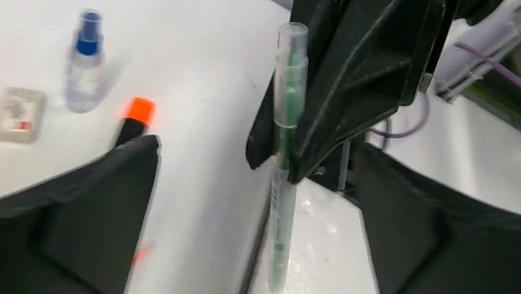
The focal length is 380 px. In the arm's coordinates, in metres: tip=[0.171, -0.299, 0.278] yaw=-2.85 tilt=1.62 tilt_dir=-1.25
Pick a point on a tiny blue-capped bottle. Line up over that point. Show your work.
Tiny blue-capped bottle: at (84, 66)
Going straight down, the gripper lands at: (253, 147)
Error right in the picture ≈ -0.107 m
Error up in the picture ≈ 0.179 m
Picture right, in the arm's axes = (cos(yaw), sin(yaw)) = (cos(-2.85), sin(-2.85)) = (-0.958, -0.287)
Picture up, in the arm's axes = (-sin(yaw), cos(yaw)) = (0.287, -0.958)
Move = error right · picture right + error up · picture up = -0.107 · (-0.958, -0.287) + 0.179 · (0.287, -0.958) = (0.154, -0.141) m
Target = tip + move = (0.171, -0.299) + (0.154, -0.141) = (0.325, -0.440) m
Distance to move = √(0.154² + (-0.141)²) = 0.209 m
Lined up to begin with (within 0.02 m)? 0.209 ≥ 0.02, so no
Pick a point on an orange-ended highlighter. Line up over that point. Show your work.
Orange-ended highlighter: at (138, 117)
Going straight down, the gripper lands at: (253, 147)
Error right in the picture ≈ -0.046 m
Error up in the picture ≈ 0.185 m
Picture right, in the arm's axes = (cos(yaw), sin(yaw)) = (cos(-2.85), sin(-2.85)) = (-0.958, -0.287)
Picture up, in the arm's axes = (-sin(yaw), cos(yaw)) = (0.287, -0.958)
Move = error right · picture right + error up · picture up = -0.046 · (-0.958, -0.287) + 0.185 · (0.287, -0.958) = (0.097, -0.164) m
Target = tip + move = (0.171, -0.299) + (0.097, -0.164) = (0.268, -0.463) m
Distance to move = √(0.097² + (-0.164)²) = 0.191 m
Lined up to begin with (within 0.02 m)? 0.191 ≥ 0.02, so no
